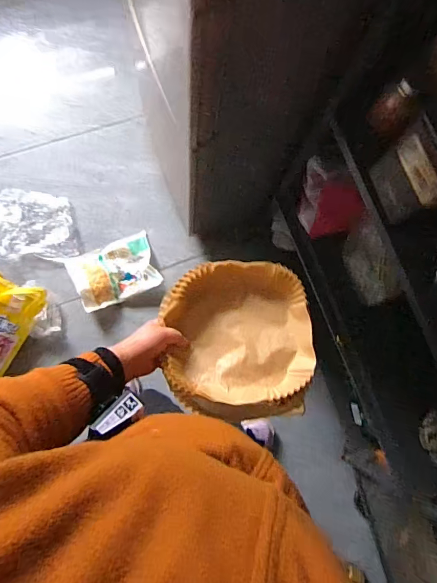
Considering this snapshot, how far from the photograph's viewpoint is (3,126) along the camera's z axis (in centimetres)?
149.1

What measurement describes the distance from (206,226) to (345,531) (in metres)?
1.18

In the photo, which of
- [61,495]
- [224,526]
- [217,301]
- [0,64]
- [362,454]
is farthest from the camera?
[0,64]

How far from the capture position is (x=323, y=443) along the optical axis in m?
1.41

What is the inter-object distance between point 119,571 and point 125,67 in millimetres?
1981

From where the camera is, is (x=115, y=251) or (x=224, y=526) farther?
(x=115, y=251)

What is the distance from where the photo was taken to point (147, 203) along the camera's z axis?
145.9cm

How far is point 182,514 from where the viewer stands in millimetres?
249

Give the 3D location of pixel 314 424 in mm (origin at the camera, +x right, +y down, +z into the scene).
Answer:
(351, 485, 1419)

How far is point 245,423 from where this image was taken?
1.32 m

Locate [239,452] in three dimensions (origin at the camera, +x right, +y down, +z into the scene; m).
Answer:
(0.024, 0.184, 0.444)

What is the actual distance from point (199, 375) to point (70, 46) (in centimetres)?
184.1

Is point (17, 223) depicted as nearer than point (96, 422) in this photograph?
No

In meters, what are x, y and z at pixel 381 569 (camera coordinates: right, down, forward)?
(0.554, 0.942, 1.310)

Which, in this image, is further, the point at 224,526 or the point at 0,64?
the point at 0,64

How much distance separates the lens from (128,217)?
145.5 centimetres

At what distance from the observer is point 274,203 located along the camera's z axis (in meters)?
1.28

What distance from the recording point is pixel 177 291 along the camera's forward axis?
591mm

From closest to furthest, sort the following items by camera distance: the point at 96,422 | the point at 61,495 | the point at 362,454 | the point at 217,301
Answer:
the point at 61,495
the point at 96,422
the point at 217,301
the point at 362,454

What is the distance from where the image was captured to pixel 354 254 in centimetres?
96.1

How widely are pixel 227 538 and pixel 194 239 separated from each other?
48.41 inches

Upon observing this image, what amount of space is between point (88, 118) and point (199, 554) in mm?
1629

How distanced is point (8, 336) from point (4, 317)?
60 mm
